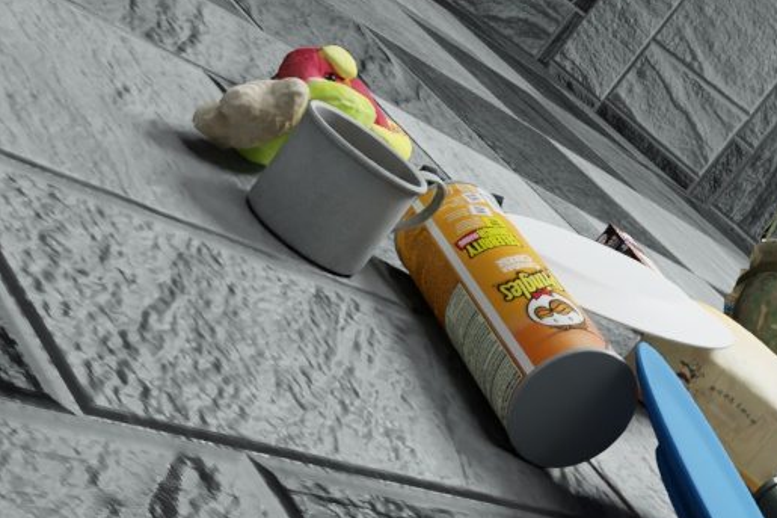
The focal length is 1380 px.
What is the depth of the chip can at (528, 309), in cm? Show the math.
Opposite edges: (421, 221), (605, 451)
True size across the view ≈ 17.4 cm
Size in the image = √((605 − 421)² + (451 − 221)²) = 295 px
Distance = focal length × true size ÷ size in the image = 1380 × 17.4 ÷ 295 = 81.4 cm
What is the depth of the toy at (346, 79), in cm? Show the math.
Opposite edges: (282, 62), (412, 145)
True size across the view ≈ 12.1 cm
Size in the image = √((412 − 282)² + (145 − 62)²) = 154 px
Distance = focal length × true size ÷ size in the image = 1380 × 12.1 ÷ 154 = 108.4 cm
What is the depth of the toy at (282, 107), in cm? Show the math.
Opposite edges: (208, 140), (352, 88)
True size across the view ≈ 9.4 cm
Size in the image = √((352 − 208)² + (140 − 88)²) = 153 px
Distance = focal length × true size ÷ size in the image = 1380 × 9.4 ÷ 153 = 84.8 cm
